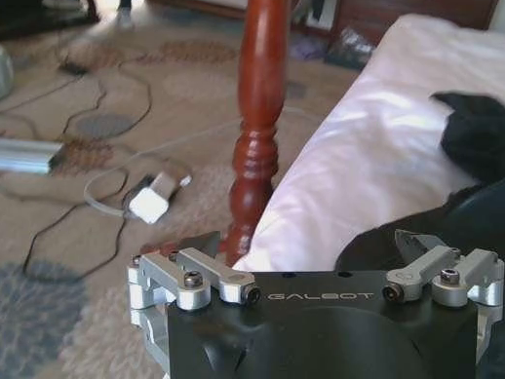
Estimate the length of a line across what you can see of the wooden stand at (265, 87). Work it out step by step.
Real size: about 8.6 cm
Opposite edges: (239, 86), (284, 89)
Apparent size = sqrt((284 - 239)^2 + (89 - 86)^2) = 45 px
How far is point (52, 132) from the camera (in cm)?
164.3
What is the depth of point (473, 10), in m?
2.785
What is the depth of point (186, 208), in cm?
134.7
